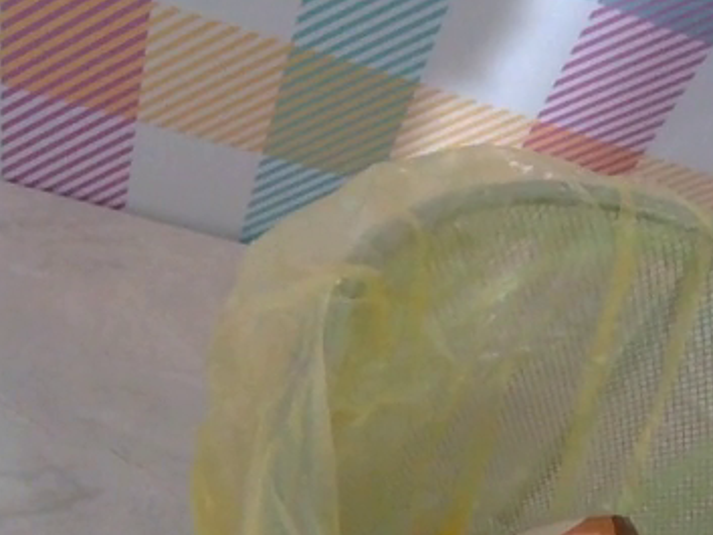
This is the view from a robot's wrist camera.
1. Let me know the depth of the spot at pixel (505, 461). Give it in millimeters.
359 millimeters
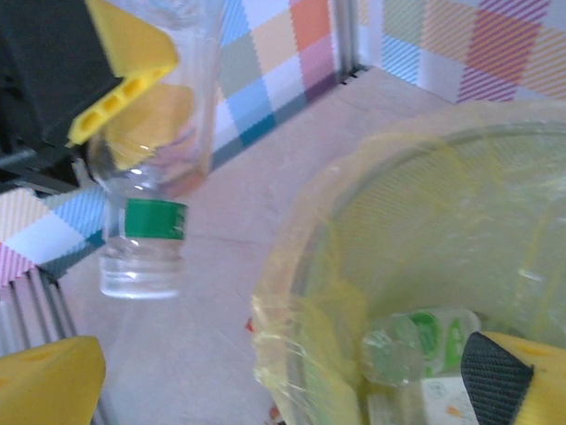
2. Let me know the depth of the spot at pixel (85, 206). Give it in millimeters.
613 millimeters
